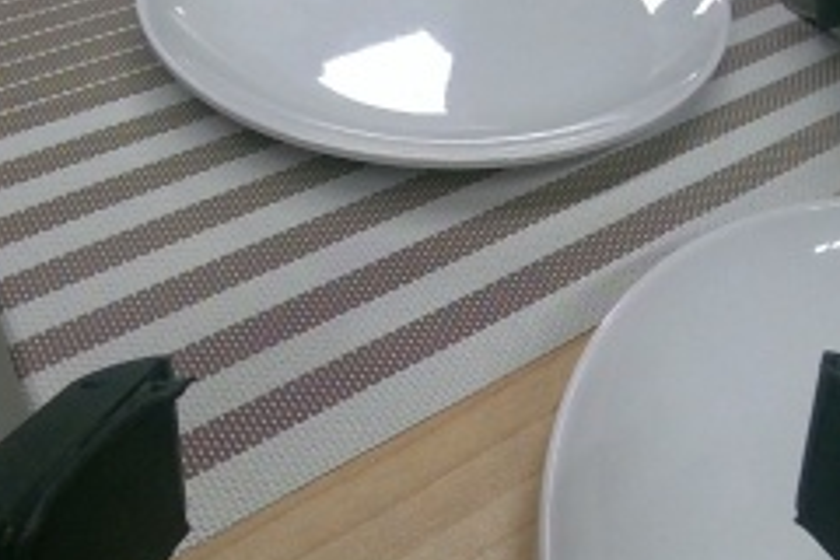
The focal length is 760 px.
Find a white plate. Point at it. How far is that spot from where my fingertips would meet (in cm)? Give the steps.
Where the fingertips would meet: pixel (476, 399), depth ~ 11.4 cm
White plate: pixel (418, 47), depth ~ 25.7 cm
Ahead = object depth - fingertip depth = 25.7 - 11.4 = 14.3 cm
Right of the fingertips ~ -0.8 cm
Down from the fingertips ~ -11.0 cm
Straight-line distance = sqrt(ahead**2 + right**2 + down**2) = sqrt(14.3**2 + (-0.8)**2 + (-11.0)**2) = 18.1 cm
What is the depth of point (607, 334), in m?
0.16
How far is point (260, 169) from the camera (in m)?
0.22
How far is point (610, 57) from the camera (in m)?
0.26
